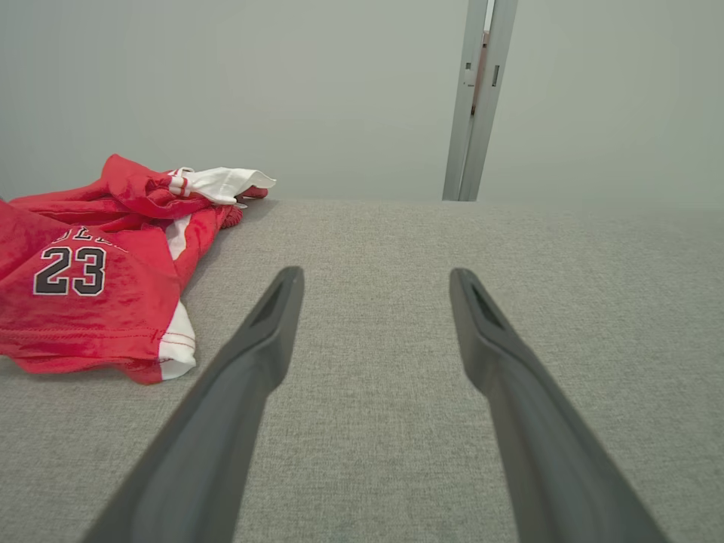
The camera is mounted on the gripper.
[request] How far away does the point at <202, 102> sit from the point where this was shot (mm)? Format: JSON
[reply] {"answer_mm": 670}
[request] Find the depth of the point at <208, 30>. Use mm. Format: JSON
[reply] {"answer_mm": 603}
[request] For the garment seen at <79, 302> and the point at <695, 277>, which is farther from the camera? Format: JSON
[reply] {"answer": "point at <695, 277>"}
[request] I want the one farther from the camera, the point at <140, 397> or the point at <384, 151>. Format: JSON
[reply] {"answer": "point at <384, 151>"}
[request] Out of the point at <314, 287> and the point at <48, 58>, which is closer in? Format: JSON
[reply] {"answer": "point at <314, 287>"}
